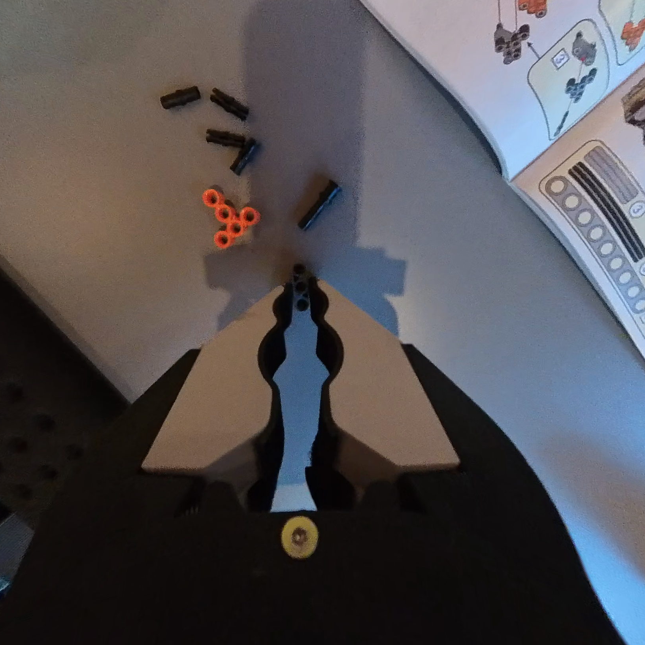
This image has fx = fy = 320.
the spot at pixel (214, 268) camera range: 15.3 centimeters
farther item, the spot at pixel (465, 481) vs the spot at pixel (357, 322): The spot at pixel (357, 322)
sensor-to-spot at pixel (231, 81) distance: 12.9 centimeters
